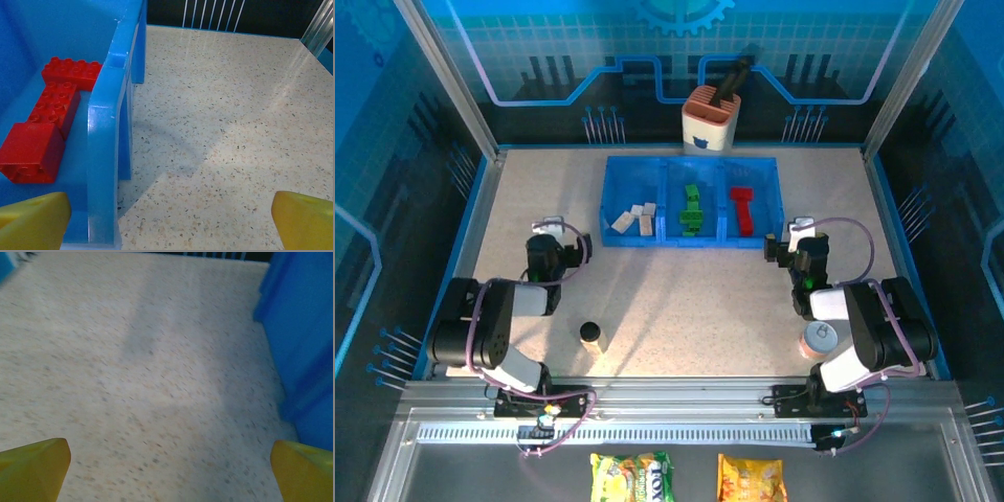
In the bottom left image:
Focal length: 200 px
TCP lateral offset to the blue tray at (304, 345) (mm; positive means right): 109
